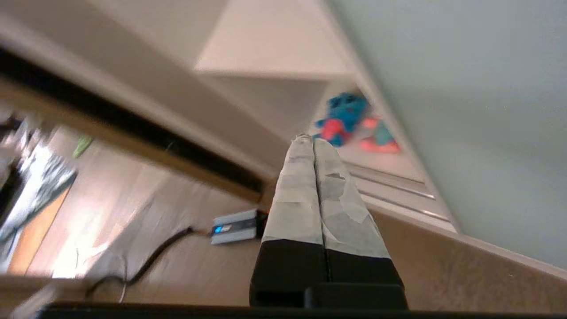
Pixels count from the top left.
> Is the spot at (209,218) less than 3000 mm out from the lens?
yep
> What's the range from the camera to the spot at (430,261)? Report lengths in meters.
0.730 m
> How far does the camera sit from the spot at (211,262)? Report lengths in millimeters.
1138 mm
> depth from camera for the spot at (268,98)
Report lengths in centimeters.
82.5 cm
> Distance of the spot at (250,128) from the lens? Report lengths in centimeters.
83.1 cm
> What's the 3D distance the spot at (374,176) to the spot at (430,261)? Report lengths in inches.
10.3 in
